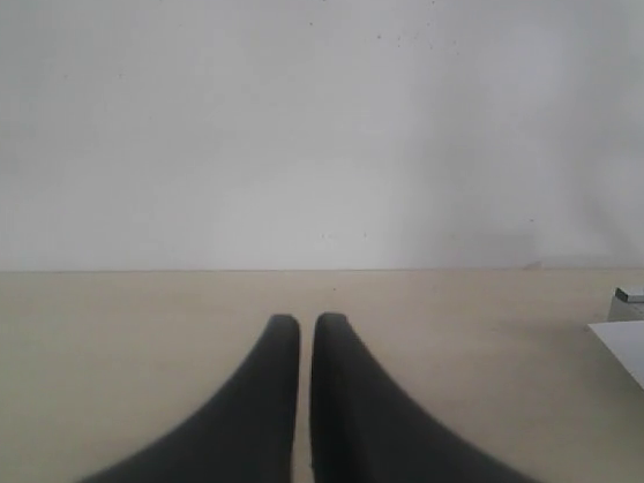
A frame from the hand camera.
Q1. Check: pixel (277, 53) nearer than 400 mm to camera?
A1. Nope.

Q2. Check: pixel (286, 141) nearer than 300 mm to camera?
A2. Nope.

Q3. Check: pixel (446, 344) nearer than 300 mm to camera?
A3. Nope.

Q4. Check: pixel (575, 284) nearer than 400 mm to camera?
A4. Nope.

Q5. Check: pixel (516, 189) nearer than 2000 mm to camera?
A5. Yep.

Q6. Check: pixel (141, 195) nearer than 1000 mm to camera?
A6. Yep.

